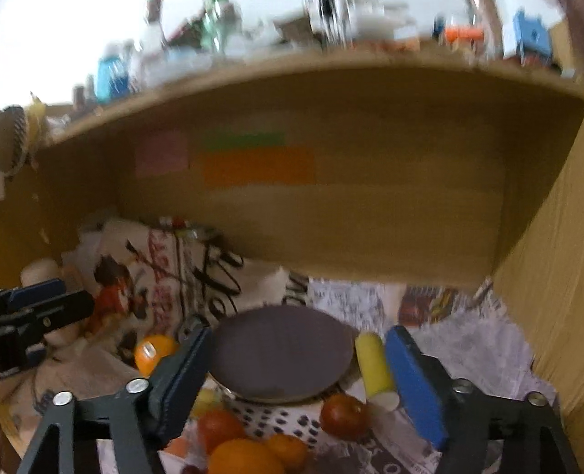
Give the 3D distance separating the spot at [326, 20] and the dark round plate @ [282, 354]. Answer in mm. Number only.
380
the depth at the dark round plate @ [282, 354]? Answer in mm. Number only.
348
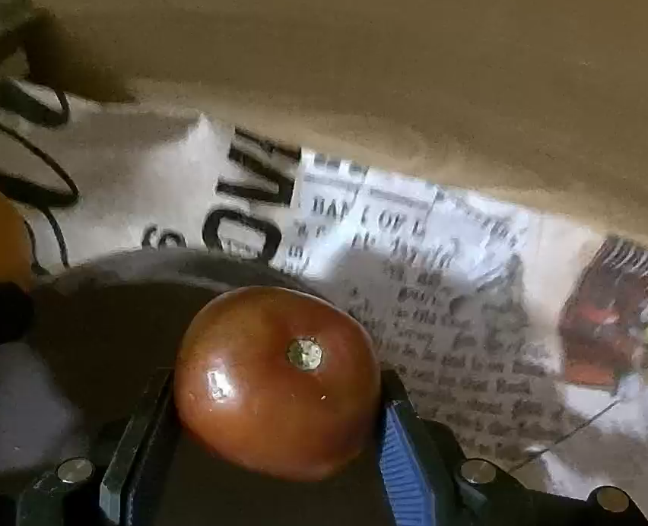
Give the 3D distance separating the spot at [11, 511] and the red tomato @ [277, 380]. Answer in mm. Number only.
59
the depth at the spot at [224, 182]? Answer in mm. Number only.
232
